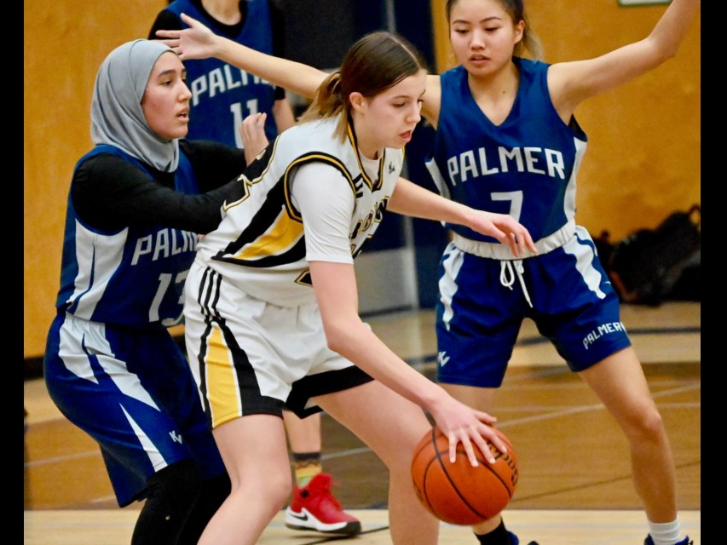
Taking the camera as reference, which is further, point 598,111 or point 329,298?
point 598,111

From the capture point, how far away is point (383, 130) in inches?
237

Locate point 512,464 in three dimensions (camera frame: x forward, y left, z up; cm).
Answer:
(597, -36, -46)

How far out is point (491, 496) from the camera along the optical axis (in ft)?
19.3

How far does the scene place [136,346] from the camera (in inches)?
274

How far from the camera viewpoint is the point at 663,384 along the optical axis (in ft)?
46.5

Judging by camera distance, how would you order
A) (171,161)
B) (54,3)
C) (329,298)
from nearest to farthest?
1. (329,298)
2. (171,161)
3. (54,3)

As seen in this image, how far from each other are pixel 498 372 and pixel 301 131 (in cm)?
160

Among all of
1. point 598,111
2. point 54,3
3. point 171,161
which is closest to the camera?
point 171,161

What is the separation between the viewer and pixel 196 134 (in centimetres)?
995

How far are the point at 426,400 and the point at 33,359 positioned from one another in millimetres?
12239

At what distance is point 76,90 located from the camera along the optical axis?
57.6ft

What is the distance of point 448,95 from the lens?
777 centimetres

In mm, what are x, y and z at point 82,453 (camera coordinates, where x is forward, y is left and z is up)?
(12913, 1466, -944)

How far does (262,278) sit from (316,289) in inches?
21.9

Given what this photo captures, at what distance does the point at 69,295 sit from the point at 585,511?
2.91 meters

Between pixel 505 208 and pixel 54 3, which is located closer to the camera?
pixel 505 208

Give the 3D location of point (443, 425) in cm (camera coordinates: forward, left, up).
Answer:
(568, -18, -35)

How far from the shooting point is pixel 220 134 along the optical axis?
32.3 feet

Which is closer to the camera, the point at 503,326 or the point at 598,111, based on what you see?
the point at 503,326

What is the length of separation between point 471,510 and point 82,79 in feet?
39.4

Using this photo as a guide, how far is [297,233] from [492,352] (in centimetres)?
140

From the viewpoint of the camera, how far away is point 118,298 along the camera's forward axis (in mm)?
6851
